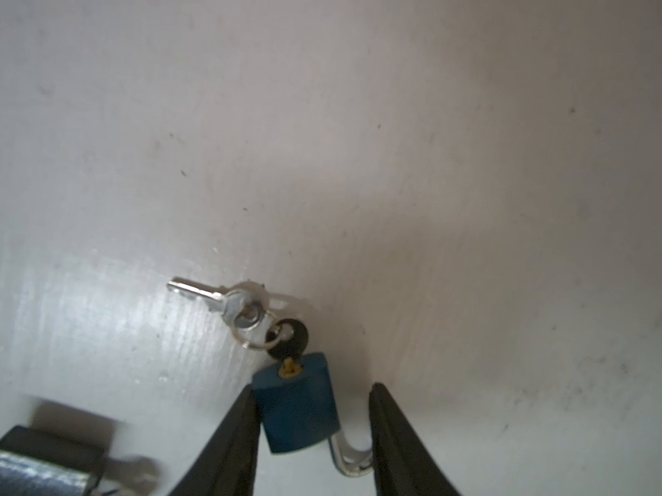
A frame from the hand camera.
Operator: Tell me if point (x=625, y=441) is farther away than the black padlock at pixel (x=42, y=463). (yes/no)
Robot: Yes
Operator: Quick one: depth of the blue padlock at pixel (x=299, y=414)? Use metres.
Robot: 0.086 m
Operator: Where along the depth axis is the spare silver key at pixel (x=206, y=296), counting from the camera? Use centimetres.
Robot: 8.7 cm
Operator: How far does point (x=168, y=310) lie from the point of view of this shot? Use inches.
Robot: 3.4 in
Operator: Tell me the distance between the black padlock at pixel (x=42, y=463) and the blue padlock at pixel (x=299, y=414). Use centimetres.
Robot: 7.8 cm
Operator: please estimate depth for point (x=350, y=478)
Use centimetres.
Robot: 11.1 cm
